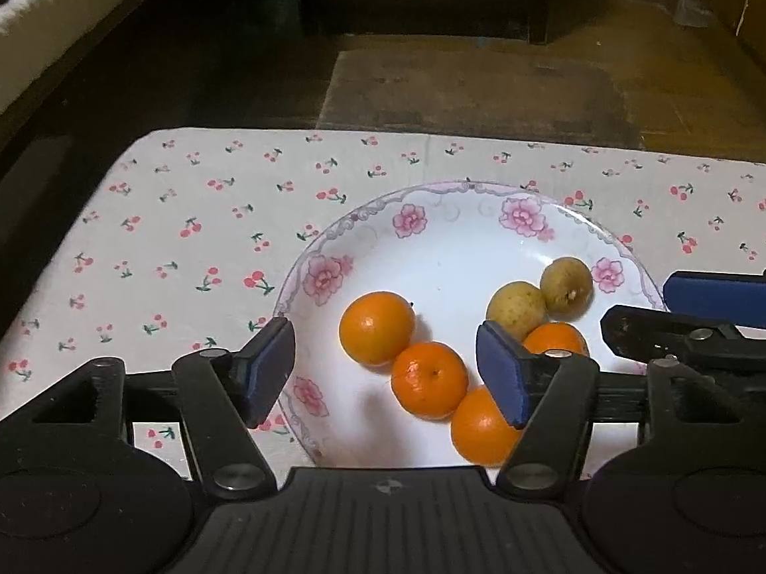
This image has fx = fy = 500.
[request] Not the length, the width: how wide is the orange at pixel (428, 376) (centimeters)?
[reply] 3.3
[request] How much distance separates the camera from the orange at pixel (428, 376) (centimeters)?
[reply] 19.8
[request] the white floral plate vs the yellow fruit at pixel (564, 280), which is further away
[reply] white floral plate
